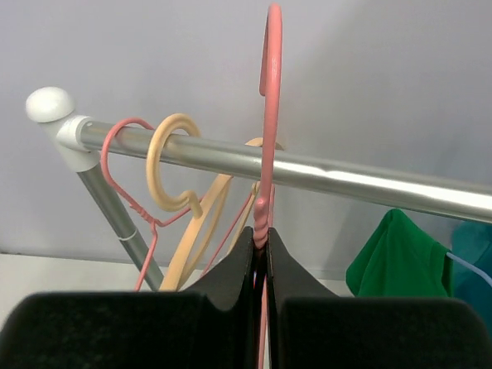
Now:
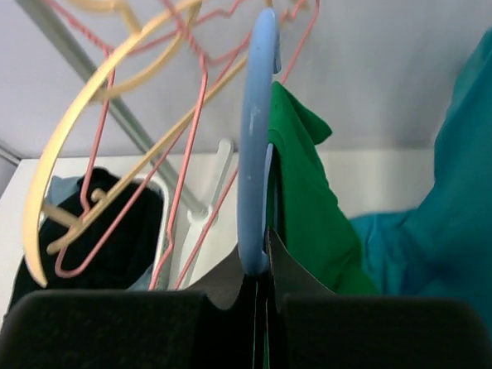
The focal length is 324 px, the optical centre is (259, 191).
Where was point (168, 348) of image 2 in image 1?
on the gripper
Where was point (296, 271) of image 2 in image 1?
on the gripper
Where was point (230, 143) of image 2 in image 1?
hidden
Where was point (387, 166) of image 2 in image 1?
hidden
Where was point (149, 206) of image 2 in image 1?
hidden
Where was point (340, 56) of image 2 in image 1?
[351, 204]
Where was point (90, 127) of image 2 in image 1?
[85, 233]
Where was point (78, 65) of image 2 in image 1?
[117, 223]
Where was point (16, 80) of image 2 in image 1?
[21, 185]
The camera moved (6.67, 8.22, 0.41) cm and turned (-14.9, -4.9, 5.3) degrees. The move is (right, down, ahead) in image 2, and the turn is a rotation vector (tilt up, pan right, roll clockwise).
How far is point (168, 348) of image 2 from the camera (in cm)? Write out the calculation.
In image 1: it moves with the camera, so can't triangulate
Depth: about 3.0 cm
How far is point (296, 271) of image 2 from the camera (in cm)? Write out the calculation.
In image 1: it moves with the camera, so can't triangulate
Depth: about 9.2 cm
